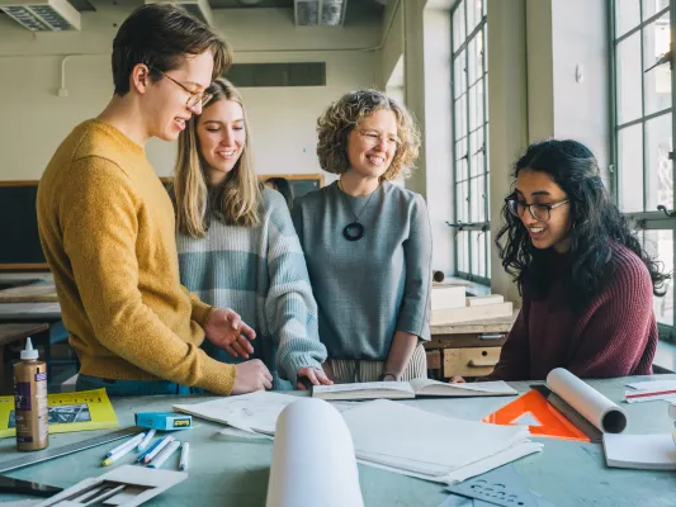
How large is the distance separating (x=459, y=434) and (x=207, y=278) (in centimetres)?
85

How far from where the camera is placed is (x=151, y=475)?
39.1 inches

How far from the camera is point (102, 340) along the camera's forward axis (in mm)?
1307

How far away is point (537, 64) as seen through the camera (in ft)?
10.7

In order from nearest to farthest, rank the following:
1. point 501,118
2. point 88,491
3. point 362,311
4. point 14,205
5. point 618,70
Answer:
point 88,491 < point 362,311 < point 618,70 < point 501,118 < point 14,205

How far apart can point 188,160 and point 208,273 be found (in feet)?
1.00

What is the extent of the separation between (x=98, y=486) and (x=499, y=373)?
1.25 metres

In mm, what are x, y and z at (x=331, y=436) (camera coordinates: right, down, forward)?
(-8, 241, 907)

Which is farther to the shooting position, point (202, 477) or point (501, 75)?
point (501, 75)

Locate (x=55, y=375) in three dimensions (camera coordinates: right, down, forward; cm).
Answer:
(-210, 91, 517)

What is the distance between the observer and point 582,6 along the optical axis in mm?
3007

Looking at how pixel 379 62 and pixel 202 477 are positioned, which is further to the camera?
pixel 379 62

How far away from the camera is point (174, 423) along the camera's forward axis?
1248 millimetres

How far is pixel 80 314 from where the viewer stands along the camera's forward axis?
1.37m

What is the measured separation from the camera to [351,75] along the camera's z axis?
8.21m

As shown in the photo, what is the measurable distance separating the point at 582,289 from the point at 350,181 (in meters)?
0.77

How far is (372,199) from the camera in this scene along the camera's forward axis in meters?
2.10

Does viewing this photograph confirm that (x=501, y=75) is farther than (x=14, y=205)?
No

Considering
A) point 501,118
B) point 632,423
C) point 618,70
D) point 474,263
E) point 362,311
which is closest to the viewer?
point 632,423

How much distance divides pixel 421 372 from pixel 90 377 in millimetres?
1058

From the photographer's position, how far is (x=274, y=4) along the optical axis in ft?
26.4

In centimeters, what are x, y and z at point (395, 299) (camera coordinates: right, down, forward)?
(17, 14, 203)

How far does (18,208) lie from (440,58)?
5121 mm
